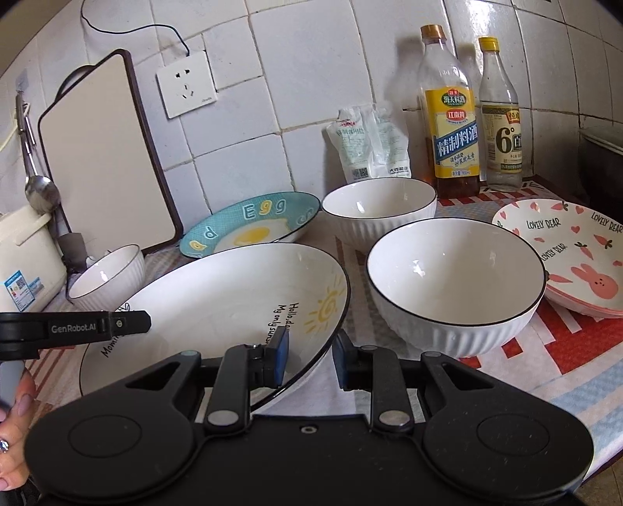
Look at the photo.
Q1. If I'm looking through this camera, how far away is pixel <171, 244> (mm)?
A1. approximately 452 mm

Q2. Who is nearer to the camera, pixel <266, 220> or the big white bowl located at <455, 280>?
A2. the big white bowl located at <455, 280>

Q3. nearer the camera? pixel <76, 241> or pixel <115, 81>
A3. pixel <115, 81>

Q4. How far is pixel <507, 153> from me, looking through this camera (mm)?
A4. approximately 333 mm

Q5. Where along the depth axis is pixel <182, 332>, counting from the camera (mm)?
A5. approximately 211 mm

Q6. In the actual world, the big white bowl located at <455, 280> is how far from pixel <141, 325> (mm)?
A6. approximately 236 mm

